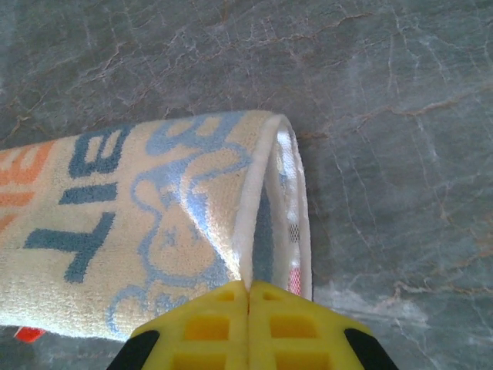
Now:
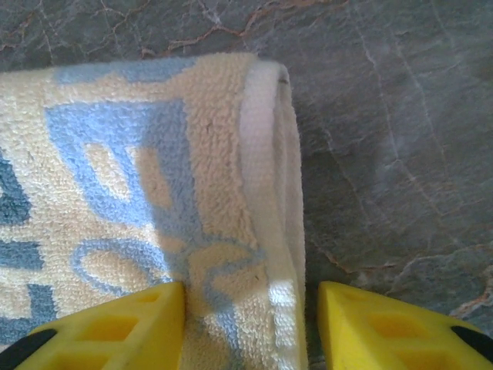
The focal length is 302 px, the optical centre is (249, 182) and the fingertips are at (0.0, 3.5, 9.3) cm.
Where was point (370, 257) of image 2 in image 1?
[335, 272]
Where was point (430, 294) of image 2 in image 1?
[366, 294]
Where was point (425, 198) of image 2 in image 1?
[365, 243]
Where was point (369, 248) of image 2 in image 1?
[335, 267]
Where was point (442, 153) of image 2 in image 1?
[374, 220]
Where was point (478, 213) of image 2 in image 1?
[391, 253]
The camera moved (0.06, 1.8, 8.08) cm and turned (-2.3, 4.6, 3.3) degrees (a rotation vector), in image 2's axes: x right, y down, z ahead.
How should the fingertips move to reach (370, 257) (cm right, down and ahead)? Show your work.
Same point in image 1: (335, 272)
Lens distortion: small
Without the rotation = (335, 272) rotated by (2.3, -4.6, -3.3) degrees = (313, 253)
Disparity in x = 313 - 370 = -57 px
Pixels from centre = 313 - 249 = 64 px
Depth = (focal length · move right - pixels from centre · move ahead) / disparity = (302 · 0.06 - 64 · 8.08) / (-57) = (18.12 - 517.12) / (-57) = -499 / (-57) = 8.8 cm
Right of the camera = (x - centre x) · depth / focal length = (370 - 249) · 8.8 / 302 = 3.5 cm
Down from the camera = (y - centre y) · depth / focal length = (257 - 182) · 8.8 / 302 = 2.2 cm
From the fingertips = (right, down, depth) - fingertips = (3.5, 2.2, 8.8) - (0.0, 3.5, 9.3) = (3.5, -1.3, -0.5) cm
Would the fingertips close on that exact spot? maybe
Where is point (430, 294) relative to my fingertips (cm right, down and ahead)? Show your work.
Same point in image 1: (366, 294)
Lens distortion: small
Without the rotation = (366, 294) rotated by (2.3, -4.6, -3.3) degrees = (343, 272)
Disparity in x = 343 - 430 = -87 px
Pixels from centre = 343 - 249 = 94 px
Depth = (focal length · move right - pixels from centre · move ahead) / disparity = (302 · 0.06 - 94 · 8.08) / (-87) = (18.12 - 759.52) / (-87) = -741.4 / (-87) = 8.5 cm
Right of the camera = (x - centre x) · depth / focal length = (430 - 249) · 8.5 / 302 = 5.1 cm
Down from the camera = (y - centre y) · depth / focal length = (294 - 182) · 8.5 / 302 = 3.2 cm
From the fingertips = (right, down, depth) - fingertips = (5.1, 3.2, 8.5) - (0.0, 3.5, 9.3) = (5.1, -0.3, -0.8) cm
Would the fingertips close on that exact spot? no
